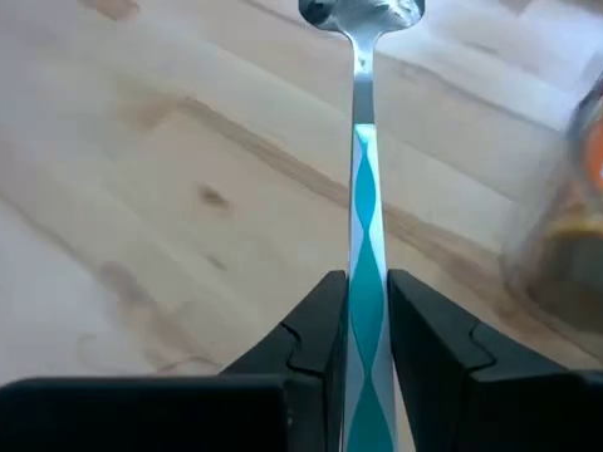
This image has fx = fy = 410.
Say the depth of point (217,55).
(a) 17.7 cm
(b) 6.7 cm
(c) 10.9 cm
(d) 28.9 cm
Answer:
(d)
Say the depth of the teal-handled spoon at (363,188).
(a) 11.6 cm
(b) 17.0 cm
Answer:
(a)
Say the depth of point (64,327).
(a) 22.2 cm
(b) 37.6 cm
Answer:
(a)
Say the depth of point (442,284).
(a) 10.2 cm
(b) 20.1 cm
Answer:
(b)
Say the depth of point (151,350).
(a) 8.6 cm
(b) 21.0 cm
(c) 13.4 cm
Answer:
(b)
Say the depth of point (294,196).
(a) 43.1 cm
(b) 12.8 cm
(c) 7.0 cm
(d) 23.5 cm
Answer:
(d)
